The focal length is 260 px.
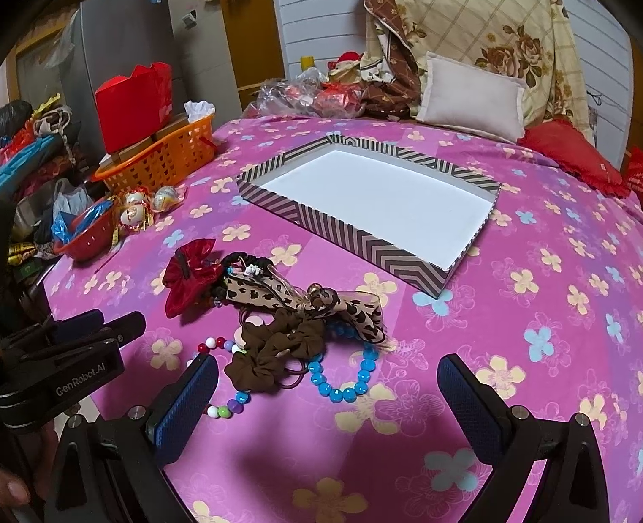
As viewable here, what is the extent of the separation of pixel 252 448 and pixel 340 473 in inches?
2.46

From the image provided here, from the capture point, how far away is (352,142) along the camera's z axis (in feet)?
1.48

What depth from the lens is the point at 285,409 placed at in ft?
0.53

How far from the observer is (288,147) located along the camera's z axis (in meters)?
0.56

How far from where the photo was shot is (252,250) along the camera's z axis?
29.5cm

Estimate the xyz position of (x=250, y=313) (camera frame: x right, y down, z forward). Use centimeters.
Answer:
(-6.5, 4.7, 22.8)

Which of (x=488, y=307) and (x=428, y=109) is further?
(x=428, y=109)

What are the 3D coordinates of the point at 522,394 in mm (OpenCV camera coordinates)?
(156, 98, 136)

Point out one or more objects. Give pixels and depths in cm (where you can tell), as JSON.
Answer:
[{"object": "red bowl", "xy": [88, 235]}, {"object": "brown scrunchie", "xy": [275, 345], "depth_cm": 17.0}, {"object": "red bow clip", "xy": [188, 277], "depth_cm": 22.8}, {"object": "striped box", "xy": [364, 239], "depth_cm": 23.8}, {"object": "multicolour bead bracelet", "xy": [222, 404]}, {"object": "blue bead bracelet", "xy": [342, 385]}]

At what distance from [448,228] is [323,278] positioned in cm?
16.4

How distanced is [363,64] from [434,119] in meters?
0.37

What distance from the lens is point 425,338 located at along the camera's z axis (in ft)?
0.62

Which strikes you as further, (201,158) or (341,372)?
(201,158)

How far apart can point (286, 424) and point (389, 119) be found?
3.105 feet

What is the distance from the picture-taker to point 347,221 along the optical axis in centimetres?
31.1

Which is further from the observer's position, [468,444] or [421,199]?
[421,199]

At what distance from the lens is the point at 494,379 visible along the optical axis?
0.15 metres

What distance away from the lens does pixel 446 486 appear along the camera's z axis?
10.4 cm
